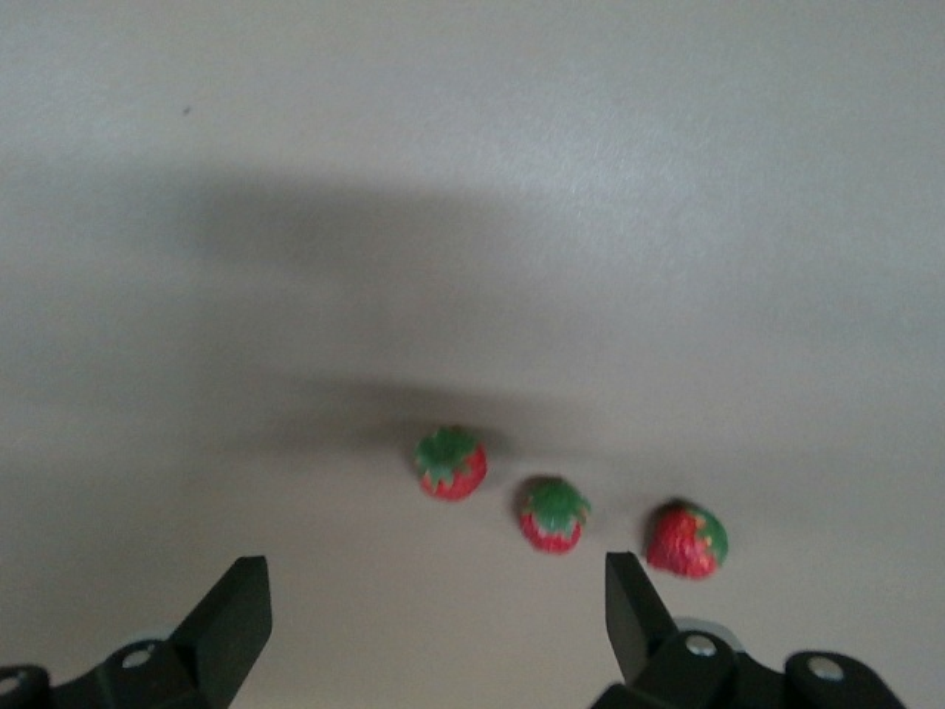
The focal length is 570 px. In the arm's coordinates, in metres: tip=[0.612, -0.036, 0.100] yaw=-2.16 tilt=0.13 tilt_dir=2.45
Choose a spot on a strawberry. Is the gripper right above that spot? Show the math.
Strawberry: at (451, 457)
Going straight down, the gripper lands at: (451, 444)
Offset right in the image ≈ -0.001 m
Offset up in the image ≈ -0.004 m
Image right, in the arm's axes = (cos(yaw), sin(yaw)) = (cos(-2.16), sin(-2.16)) = (-0.556, -0.831)
Image up, in the arm's axes = (-sin(yaw), cos(yaw)) = (0.831, -0.556)
Move = offset right × image right + offset up × image up = -0.001 × (-0.556, -0.831) + (-0.004) × (0.831, -0.556) = (-0.003, 0.003) m
New position = tip + move = (0.612, -0.036) + (-0.003, 0.003) = (0.609, -0.033) m
Distance to move = √((-0.003)² + 0.003²) = 0.004 m
Lined up (within 0.02 m)? 0.004 < 0.02, so yes
